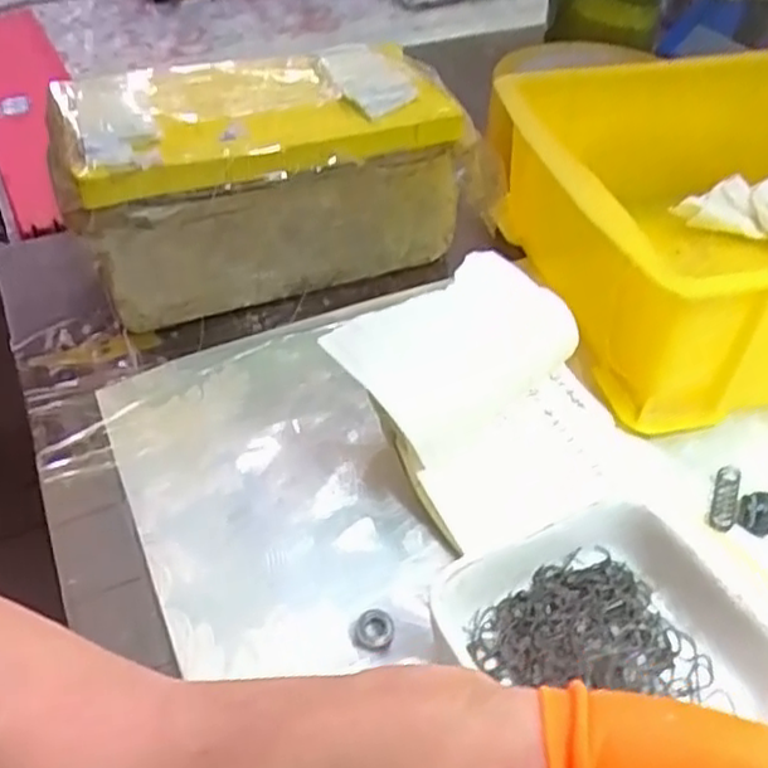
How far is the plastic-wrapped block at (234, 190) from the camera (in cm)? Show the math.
Opposite edges: (53, 191), (469, 131)
Real size ≈ 18.8 cm
Size in pixels = √((469 - 53)² + (191 - 131)²) = 420 px
Focal length ≈ 820 px
Distance = focal length · real size / size in pixels = 820 · 18.8 / 420 = 36.7 cm
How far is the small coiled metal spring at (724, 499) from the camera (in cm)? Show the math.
Opposite edges: (730, 466), (720, 531)
Real size ≈ 2.3 cm
Size in pixels = √((730 - 720)² + (531 - 466)²) = 66 px
Distance = focal length · real size / size in pixels = 820 · 2.3 / 66 = 28.6 cm
